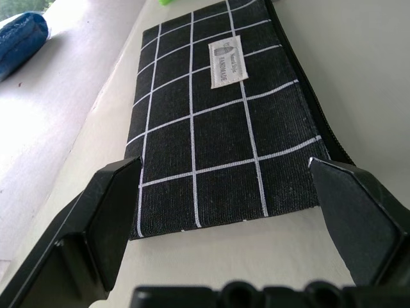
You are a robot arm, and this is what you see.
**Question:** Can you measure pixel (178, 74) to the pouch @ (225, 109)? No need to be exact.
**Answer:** 6 centimeters

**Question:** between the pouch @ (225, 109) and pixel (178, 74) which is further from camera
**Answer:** Pixel (178, 74)

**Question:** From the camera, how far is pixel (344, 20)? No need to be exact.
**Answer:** 17 centimeters

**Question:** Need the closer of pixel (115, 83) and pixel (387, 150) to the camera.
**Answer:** Pixel (387, 150)

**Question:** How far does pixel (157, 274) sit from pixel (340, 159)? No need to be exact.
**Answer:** 11 centimeters

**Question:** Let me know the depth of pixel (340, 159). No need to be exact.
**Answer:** 12 centimeters

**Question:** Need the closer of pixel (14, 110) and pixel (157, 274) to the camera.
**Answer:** Pixel (157, 274)

